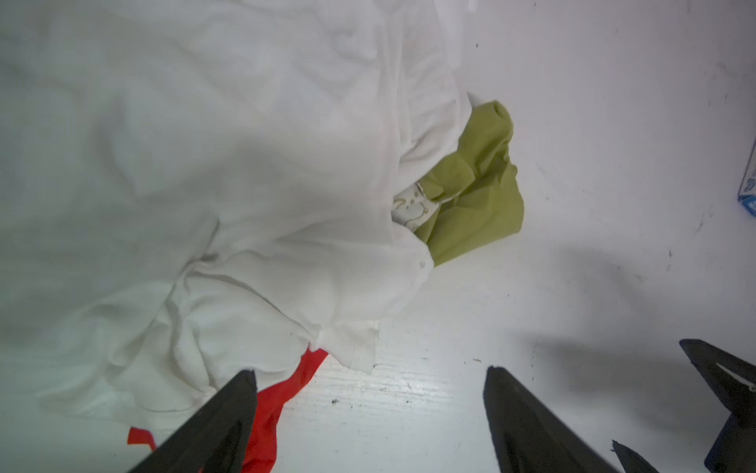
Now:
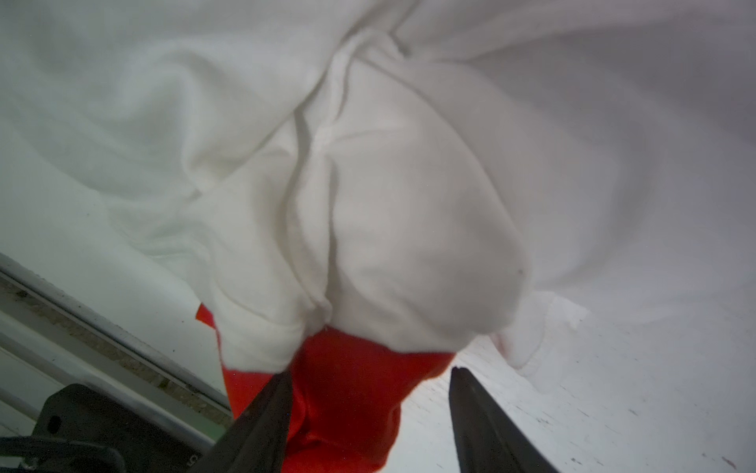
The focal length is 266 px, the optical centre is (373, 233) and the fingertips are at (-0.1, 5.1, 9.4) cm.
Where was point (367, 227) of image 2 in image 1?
[220, 345]
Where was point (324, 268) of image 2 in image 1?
[205, 374]
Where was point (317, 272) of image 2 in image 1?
[201, 377]
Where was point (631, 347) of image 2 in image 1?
[407, 326]
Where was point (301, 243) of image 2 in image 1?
[188, 367]
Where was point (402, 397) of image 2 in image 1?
[277, 417]
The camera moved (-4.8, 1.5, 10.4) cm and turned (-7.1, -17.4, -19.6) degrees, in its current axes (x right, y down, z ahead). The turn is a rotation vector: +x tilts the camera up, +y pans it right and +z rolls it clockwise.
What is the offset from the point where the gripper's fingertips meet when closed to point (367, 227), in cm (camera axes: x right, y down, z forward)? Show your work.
Same point in image 1: (220, 345)
Lens distortion: small
Without the rotation = (220, 345) rotated by (7.1, 17.4, 19.6) degrees = (297, 261)
Parallax in x = 297 − 367 = -70 px
Pixels from centre = 297 − 373 = -76 px
Depth = (focal length × move right − pixels from centre × move ahead) / parallax = (266 × (-4.8) − (-76) × 10.4) / (-70) = (-1276.8 − (-790.4)) / (-70) = -486.4 / (-70) = 6.9 cm
Right of the camera = (x − centre x) × depth / focal length = (367 − 373) × 6.9 / 266 = -0.2 cm
Down from the camera = (y − centre y) × depth / focal length = (227 − 233) × 6.9 / 266 = -0.2 cm
From the fingertips = (right, down, depth) − fingertips = (-0.2, -0.2, 6.9) − (-0.1, 5.1, 9.4) = (-0.1, -5.3, -2.5) cm
Between the fingers? no
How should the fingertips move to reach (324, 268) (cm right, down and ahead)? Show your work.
Same point in image 1: (205, 374)
Lens distortion: small, but non-square pixels can throw off triangulation
Depth by eye ≈ 7.8 cm
Right of the camera = (x − centre x) × depth / focal length = (324 − 373) × 7.8 / 266 = -1.4 cm
Down from the camera = (y − centre y) × depth / focal length = (268 − 233) × 7.8 / 266 = 1.0 cm
From the fingertips = (right, down, depth) − fingertips = (-1.4, 1.0, 7.8) − (-0.1, 5.1, 9.4) = (-1.3, -4.1, -1.6) cm
Between the fingers? no
